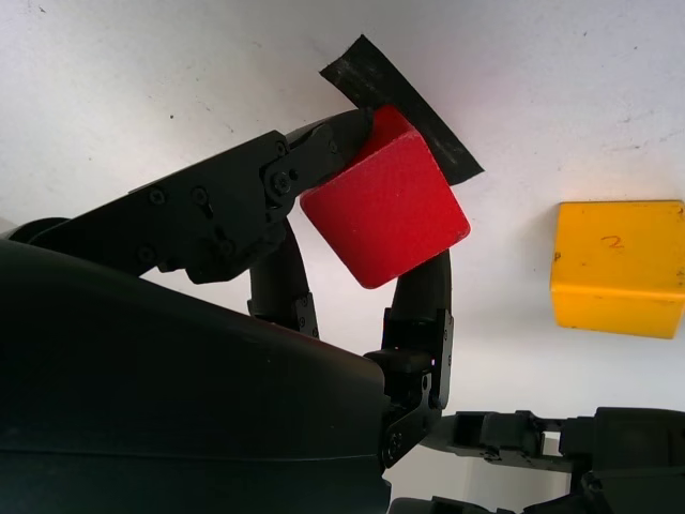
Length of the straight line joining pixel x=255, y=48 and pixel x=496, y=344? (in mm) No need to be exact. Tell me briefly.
Straight-line distance, pixel x=255, y=48 to pixel x=496, y=344: 335 mm.

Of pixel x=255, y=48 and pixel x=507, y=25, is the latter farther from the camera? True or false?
false

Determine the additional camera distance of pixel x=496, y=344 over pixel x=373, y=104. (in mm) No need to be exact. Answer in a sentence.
The distance from the camera to pixel x=496, y=344 exceeds that to pixel x=373, y=104 by 218 mm.

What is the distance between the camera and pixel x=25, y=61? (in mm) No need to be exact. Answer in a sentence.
From the viewpoint of this photo, pixel x=25, y=61 is 244 mm away.

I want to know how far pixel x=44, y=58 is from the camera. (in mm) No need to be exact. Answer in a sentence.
The z-distance from the camera to pixel x=44, y=58 is 235 mm.

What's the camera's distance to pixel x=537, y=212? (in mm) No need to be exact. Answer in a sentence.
Pixel x=537, y=212 sits 214 mm from the camera.

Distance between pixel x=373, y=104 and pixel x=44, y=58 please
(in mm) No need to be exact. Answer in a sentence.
In the real scene, pixel x=373, y=104 and pixel x=44, y=58 are separated by 194 mm, point to point.

